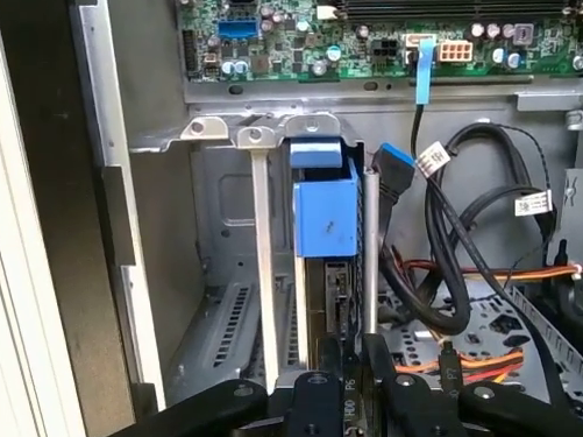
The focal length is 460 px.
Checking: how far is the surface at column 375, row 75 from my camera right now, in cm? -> approx. 27.7 centimetres
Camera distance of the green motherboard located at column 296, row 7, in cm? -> approx. 26.8 centimetres
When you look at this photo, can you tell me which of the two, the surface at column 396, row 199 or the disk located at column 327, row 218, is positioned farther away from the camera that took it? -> the surface at column 396, row 199
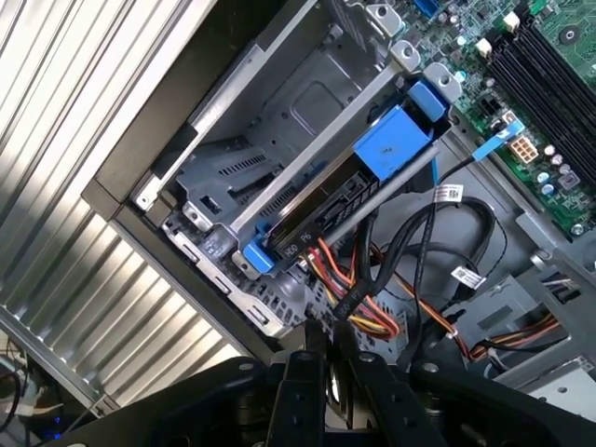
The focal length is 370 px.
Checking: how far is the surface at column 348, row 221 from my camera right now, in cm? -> approx. 18.1 centimetres
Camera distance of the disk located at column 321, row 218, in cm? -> approx. 18.1 centimetres
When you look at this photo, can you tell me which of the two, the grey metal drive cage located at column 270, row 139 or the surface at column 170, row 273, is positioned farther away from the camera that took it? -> the grey metal drive cage located at column 270, row 139
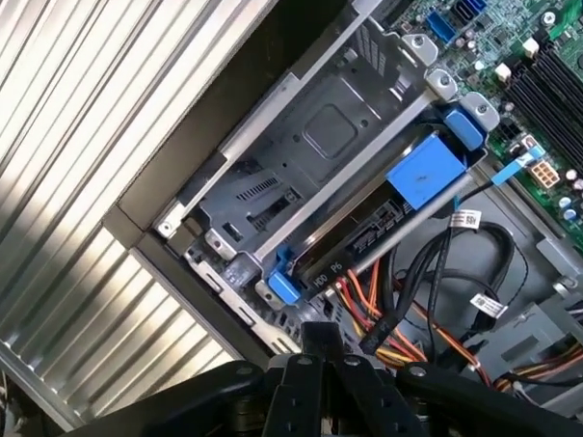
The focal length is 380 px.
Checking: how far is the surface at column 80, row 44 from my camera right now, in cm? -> approx. 35.5 centimetres
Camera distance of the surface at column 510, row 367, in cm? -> approx. 27.8 centimetres
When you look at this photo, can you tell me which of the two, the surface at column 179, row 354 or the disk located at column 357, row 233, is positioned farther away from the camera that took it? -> the surface at column 179, row 354
